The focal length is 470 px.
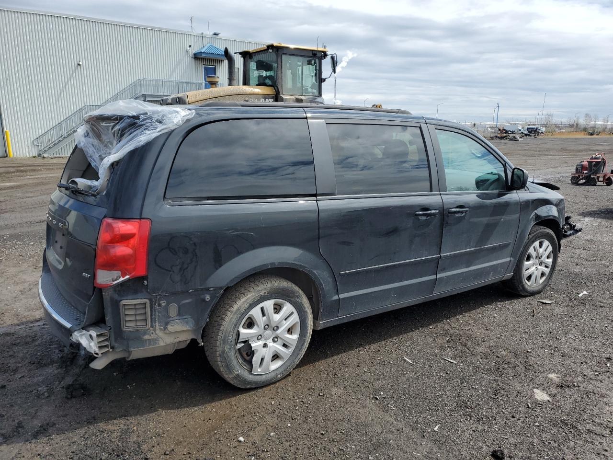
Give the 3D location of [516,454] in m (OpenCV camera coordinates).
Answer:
(1.21, 1.29, 2.72)

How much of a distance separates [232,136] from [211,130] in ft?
0.47

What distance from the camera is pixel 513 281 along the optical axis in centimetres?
509

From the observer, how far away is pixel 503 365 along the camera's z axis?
374 cm

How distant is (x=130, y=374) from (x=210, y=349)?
859mm

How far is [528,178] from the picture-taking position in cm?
497

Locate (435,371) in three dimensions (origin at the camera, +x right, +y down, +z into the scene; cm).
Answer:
(99, 108, 364)

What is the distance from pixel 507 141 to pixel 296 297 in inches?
1983

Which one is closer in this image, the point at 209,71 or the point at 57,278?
the point at 57,278

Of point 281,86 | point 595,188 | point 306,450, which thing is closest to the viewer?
point 306,450

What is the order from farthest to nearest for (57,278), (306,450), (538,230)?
(538,230)
(57,278)
(306,450)

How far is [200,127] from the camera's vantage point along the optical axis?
306cm

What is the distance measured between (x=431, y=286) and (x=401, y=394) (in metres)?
1.17

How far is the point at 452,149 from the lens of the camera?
4414mm

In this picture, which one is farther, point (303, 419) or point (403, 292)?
point (403, 292)

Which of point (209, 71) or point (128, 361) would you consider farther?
point (209, 71)

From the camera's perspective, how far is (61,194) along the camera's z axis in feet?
11.6

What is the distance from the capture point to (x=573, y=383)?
11.4 feet

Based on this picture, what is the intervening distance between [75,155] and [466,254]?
3.47 metres

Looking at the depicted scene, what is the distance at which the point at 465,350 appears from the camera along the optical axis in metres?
4.00

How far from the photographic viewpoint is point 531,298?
518cm

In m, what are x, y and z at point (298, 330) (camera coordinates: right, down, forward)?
(-0.06, 0.73, 3.44)

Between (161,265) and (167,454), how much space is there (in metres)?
1.08
